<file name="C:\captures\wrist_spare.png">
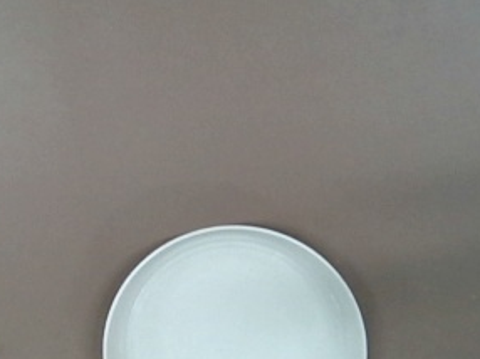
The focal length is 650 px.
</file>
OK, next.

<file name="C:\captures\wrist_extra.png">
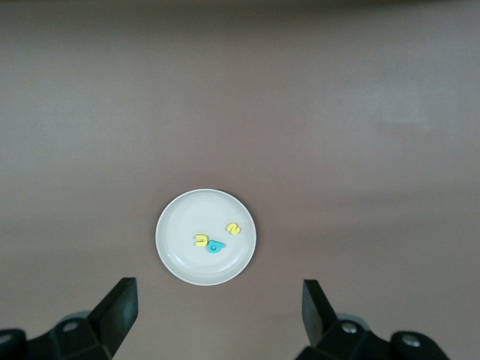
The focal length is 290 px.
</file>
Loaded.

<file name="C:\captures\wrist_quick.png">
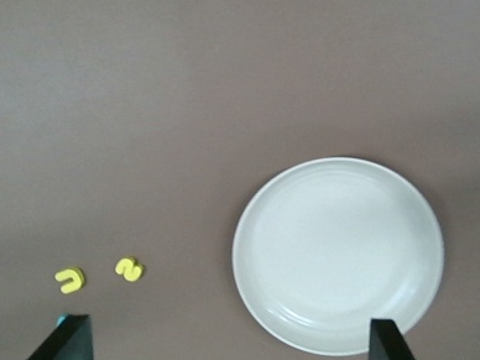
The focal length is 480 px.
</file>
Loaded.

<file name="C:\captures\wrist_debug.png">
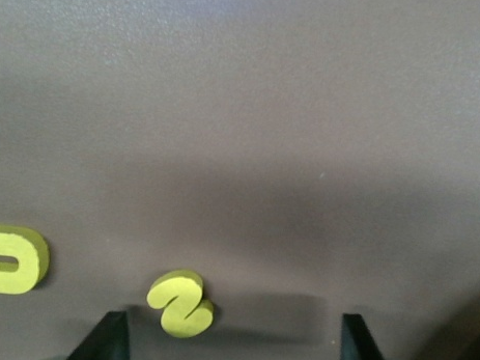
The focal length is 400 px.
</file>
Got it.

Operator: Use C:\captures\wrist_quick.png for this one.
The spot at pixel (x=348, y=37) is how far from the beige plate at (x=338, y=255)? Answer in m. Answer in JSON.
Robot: {"value_m": 0.210}
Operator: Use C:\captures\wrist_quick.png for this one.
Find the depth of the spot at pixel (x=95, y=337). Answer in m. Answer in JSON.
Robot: {"value_m": 0.524}
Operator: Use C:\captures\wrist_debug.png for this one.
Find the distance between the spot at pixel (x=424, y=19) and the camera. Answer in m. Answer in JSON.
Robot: {"value_m": 0.138}
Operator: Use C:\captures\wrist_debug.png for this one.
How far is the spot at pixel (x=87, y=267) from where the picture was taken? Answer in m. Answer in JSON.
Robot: {"value_m": 0.155}
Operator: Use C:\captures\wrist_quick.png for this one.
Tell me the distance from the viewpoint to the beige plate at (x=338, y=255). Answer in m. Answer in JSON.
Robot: {"value_m": 0.474}
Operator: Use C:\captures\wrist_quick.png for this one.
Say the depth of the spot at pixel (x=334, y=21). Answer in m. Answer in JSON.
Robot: {"value_m": 0.430}
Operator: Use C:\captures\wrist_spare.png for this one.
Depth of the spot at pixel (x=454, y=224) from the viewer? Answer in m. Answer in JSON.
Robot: {"value_m": 0.521}
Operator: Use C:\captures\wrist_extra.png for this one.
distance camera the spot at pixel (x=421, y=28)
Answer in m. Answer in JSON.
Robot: {"value_m": 0.571}
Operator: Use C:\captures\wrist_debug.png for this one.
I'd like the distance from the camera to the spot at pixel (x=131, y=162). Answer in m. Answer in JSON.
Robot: {"value_m": 0.147}
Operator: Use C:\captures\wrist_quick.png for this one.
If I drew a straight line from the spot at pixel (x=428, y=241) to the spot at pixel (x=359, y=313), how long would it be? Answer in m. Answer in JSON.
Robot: {"value_m": 0.102}
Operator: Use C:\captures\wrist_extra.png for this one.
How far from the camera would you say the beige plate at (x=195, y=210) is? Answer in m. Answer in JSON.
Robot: {"value_m": 0.588}
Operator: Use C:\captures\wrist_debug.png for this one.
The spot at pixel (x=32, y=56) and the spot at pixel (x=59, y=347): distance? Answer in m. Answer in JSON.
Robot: {"value_m": 0.110}
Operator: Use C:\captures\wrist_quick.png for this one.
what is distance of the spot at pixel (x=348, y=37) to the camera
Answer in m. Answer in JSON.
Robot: {"value_m": 0.432}
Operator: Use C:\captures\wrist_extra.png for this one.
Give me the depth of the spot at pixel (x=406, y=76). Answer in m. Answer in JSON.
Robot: {"value_m": 0.580}
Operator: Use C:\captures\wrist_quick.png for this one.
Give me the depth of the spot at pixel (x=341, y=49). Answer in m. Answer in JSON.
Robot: {"value_m": 0.434}
